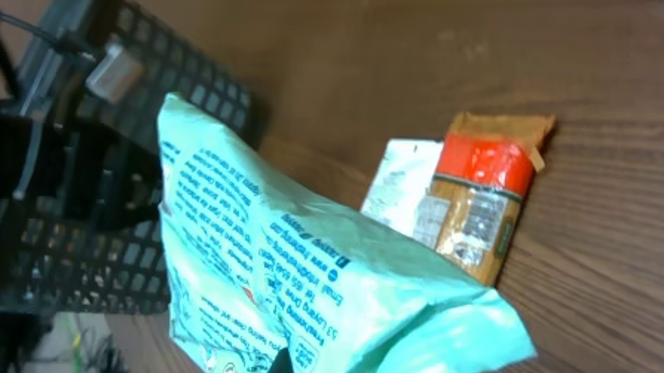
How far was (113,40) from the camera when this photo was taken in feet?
1.746

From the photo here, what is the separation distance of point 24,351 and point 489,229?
4113 millimetres

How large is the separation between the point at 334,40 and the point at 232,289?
0.605 meters

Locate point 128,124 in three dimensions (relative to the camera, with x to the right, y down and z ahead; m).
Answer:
(-0.231, -0.071, 0.552)

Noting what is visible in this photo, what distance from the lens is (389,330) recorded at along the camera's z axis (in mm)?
75

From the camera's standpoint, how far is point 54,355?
327.1 cm

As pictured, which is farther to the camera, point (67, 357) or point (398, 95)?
point (67, 357)

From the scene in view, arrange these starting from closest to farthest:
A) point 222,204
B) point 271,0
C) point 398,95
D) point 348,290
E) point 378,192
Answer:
point 348,290, point 222,204, point 378,192, point 398,95, point 271,0

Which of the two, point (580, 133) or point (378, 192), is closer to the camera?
point (580, 133)

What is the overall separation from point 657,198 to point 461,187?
0.452 feet

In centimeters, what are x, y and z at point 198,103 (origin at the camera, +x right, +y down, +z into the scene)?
(-16.9, -10.5, 61.6)

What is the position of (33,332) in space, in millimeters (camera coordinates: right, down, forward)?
(-2182, 1066, 3498)

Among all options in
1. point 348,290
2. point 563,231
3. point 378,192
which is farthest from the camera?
point 378,192

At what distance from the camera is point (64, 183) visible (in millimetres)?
343

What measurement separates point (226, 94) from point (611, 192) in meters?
0.471

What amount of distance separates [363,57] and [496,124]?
0.243 metres

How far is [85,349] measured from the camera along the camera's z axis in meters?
3.014

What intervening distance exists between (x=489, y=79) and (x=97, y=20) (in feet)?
1.353

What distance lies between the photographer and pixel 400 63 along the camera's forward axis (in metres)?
0.556

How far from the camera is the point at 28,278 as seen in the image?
0.526 meters

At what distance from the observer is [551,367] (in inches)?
13.10

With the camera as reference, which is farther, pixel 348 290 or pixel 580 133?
pixel 580 133

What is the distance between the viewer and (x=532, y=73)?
0.428 metres
